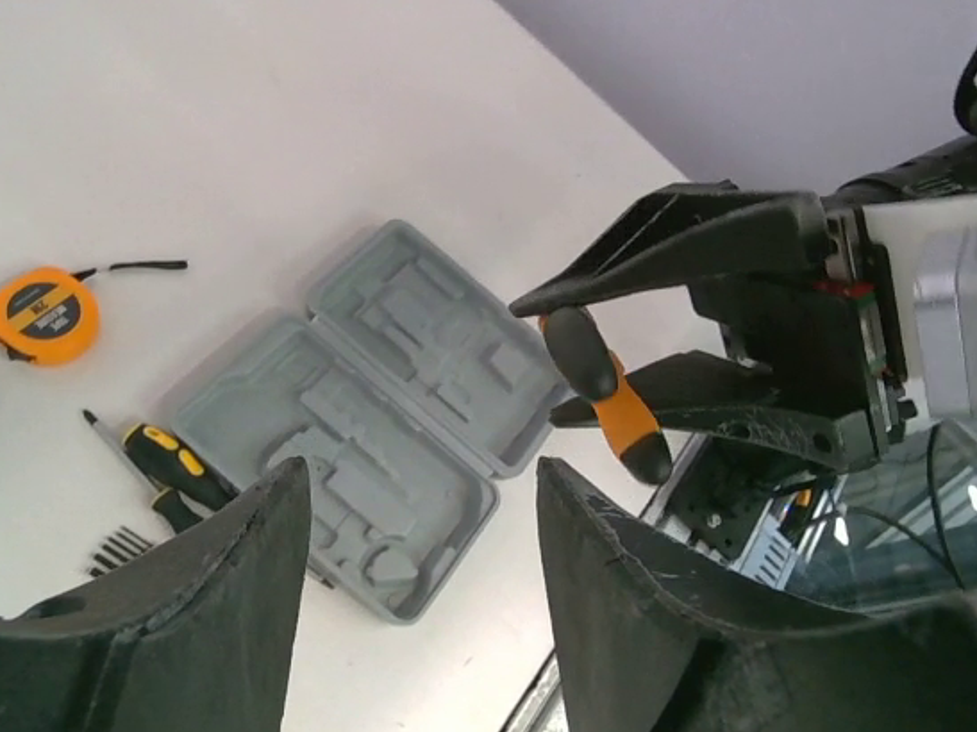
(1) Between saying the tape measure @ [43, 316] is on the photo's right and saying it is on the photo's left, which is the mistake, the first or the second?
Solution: The first.
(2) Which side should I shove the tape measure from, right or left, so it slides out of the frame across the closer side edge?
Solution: Right.
